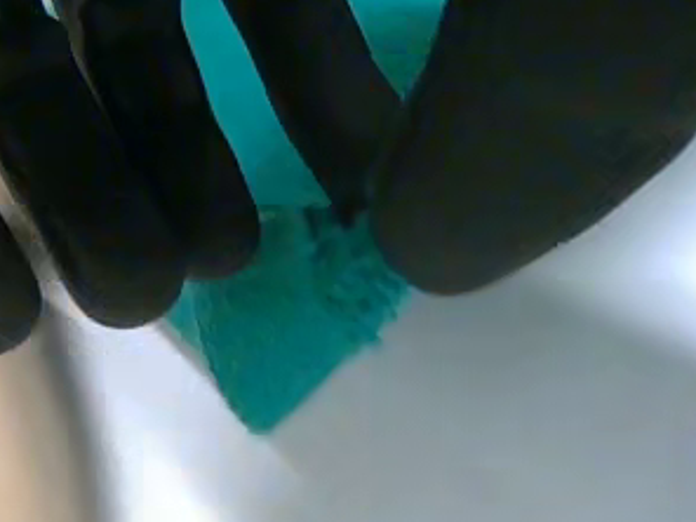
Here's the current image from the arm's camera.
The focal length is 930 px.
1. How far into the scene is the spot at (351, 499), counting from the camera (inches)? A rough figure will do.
8
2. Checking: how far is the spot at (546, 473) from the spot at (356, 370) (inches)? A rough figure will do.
2
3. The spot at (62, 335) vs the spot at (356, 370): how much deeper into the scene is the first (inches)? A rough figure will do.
3
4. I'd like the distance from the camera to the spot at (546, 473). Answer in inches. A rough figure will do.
8
